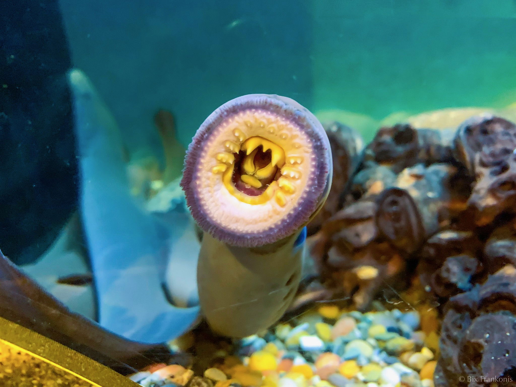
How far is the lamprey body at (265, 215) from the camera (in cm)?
13.2
